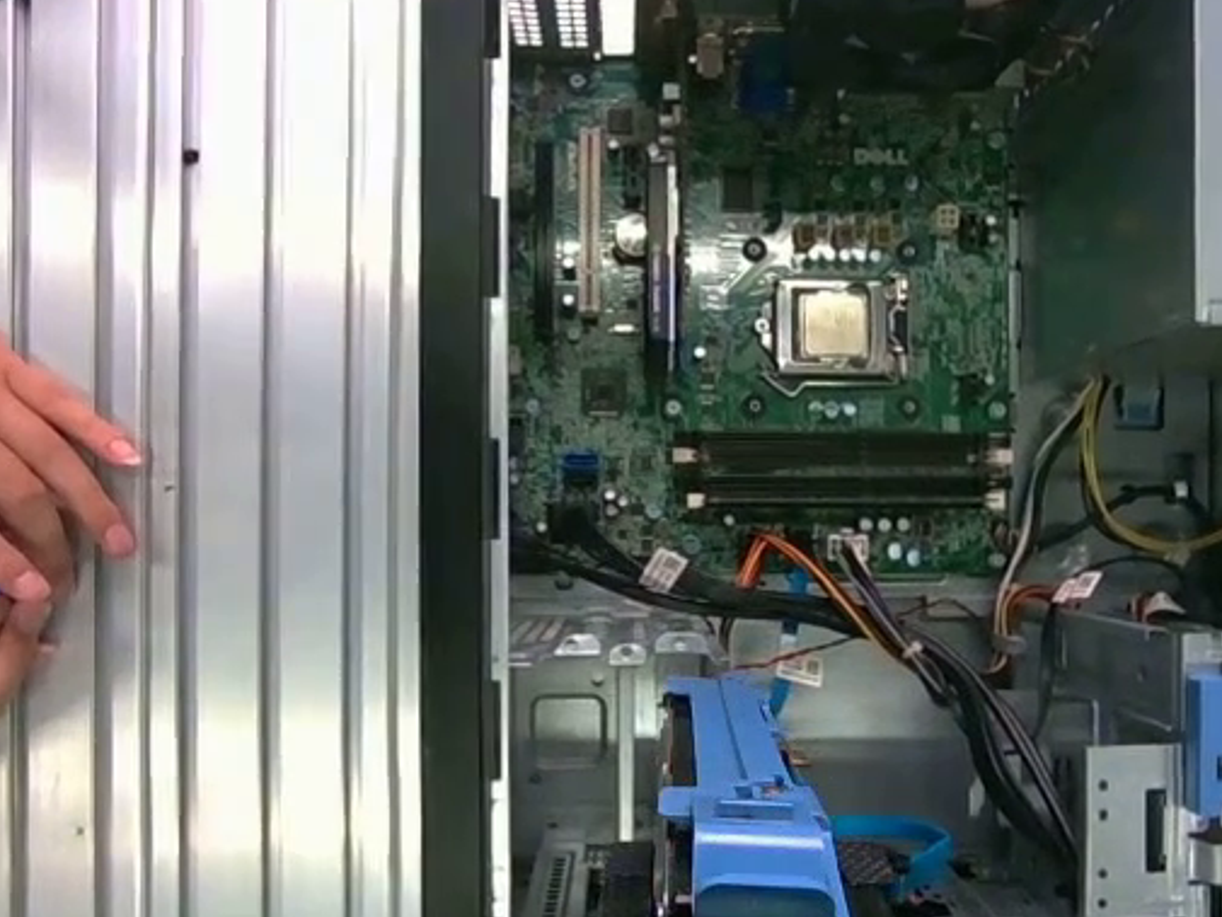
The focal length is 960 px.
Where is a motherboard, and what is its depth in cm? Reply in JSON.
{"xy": [761, 310], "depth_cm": 45.8}
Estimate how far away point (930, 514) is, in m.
0.461
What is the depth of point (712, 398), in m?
0.458
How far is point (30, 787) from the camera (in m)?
0.457
